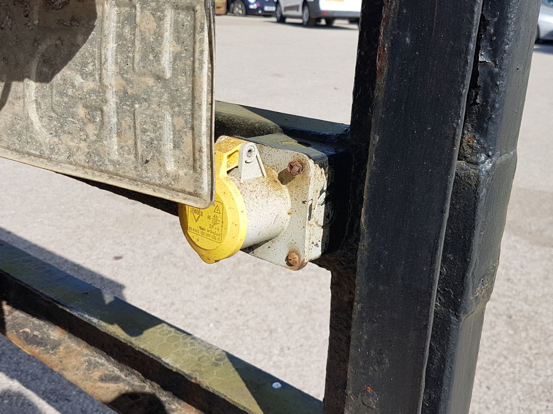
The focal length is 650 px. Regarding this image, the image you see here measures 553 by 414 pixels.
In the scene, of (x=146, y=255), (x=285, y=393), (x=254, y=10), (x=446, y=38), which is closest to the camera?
(x=446, y=38)

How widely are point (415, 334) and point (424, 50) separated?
1.13 feet

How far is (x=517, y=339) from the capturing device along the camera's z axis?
2559 millimetres

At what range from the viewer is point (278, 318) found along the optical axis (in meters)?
2.69

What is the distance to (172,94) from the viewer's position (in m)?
0.83

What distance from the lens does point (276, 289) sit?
2.93 m

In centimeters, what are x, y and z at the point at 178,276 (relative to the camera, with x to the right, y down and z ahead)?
(-45, 32, 302)

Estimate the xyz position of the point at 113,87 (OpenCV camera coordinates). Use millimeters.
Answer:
(-224, -165, 899)

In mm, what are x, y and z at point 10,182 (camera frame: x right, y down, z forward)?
(-1688, -157, 4181)

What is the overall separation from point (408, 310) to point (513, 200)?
3.61 m

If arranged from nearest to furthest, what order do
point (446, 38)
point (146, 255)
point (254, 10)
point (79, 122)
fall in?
point (446, 38)
point (79, 122)
point (146, 255)
point (254, 10)

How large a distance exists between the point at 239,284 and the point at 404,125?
2.28 metres

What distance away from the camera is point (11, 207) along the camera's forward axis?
3736 millimetres

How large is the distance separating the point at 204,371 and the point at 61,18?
714 mm

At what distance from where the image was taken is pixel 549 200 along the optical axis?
417 centimetres

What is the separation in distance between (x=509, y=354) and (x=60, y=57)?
6.82ft

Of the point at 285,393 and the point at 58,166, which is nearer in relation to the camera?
the point at 58,166

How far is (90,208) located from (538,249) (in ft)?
8.22

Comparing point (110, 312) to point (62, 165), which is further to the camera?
point (110, 312)

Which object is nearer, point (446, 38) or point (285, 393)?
point (446, 38)

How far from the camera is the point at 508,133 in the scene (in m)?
0.78

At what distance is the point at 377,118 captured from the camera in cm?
77

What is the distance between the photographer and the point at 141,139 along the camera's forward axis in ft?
2.90
